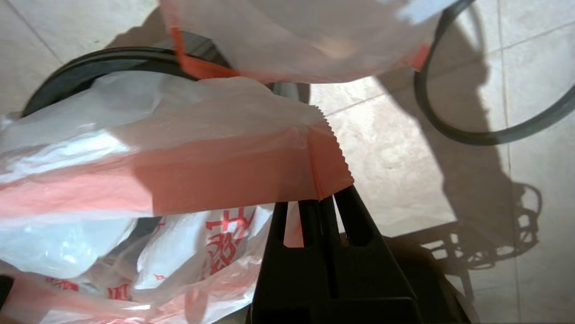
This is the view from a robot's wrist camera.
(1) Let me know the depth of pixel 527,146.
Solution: 20.0 in.
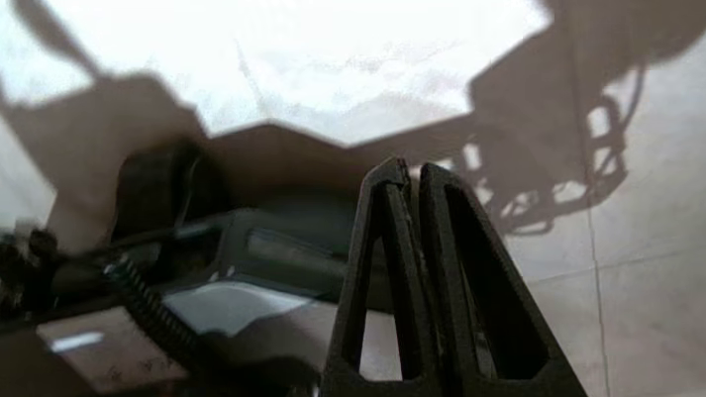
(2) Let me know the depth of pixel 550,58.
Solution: 23.8 in.
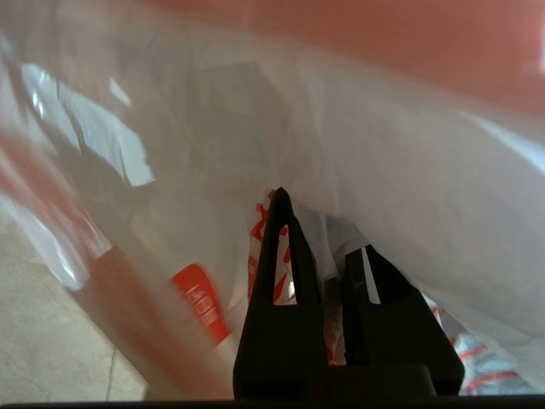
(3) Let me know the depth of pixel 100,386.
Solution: 17.5 in.
